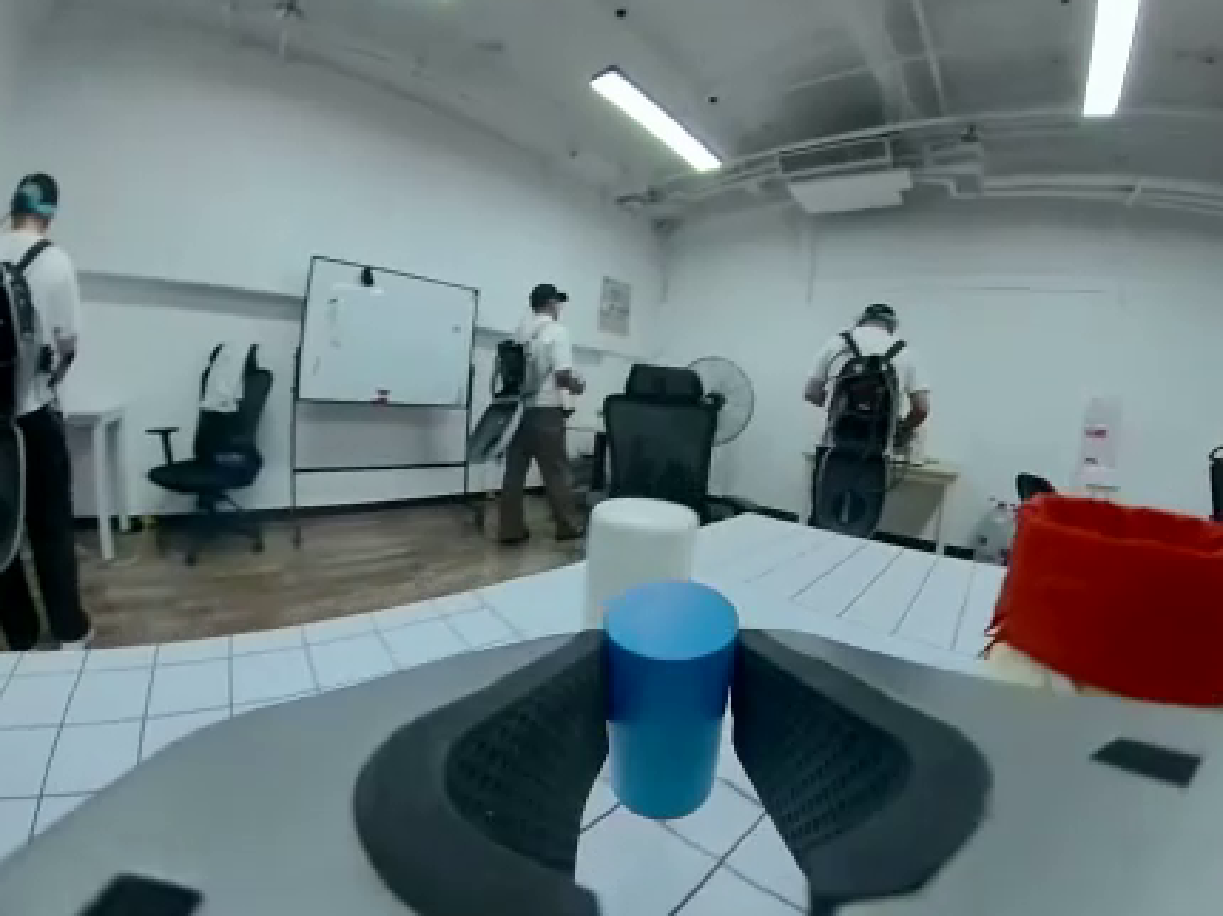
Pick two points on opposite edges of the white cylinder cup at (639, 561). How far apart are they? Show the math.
Physical size ≈ 5.7 cm
Edges: (587, 561), (692, 561)
Size in pixels = 692 - 587 = 105 px
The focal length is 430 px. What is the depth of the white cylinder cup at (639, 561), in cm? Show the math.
Depth = focal length · physical size / size in pixels = 430 · 5.7 / 105 = 23.3 cm
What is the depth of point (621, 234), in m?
4.316
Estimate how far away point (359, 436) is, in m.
2.560
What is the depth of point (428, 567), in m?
2.128
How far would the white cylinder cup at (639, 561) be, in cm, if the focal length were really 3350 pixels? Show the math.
Depth = focal length · physical size / size in pixels = 3350 · 5.7 / 105 = 181.9 cm
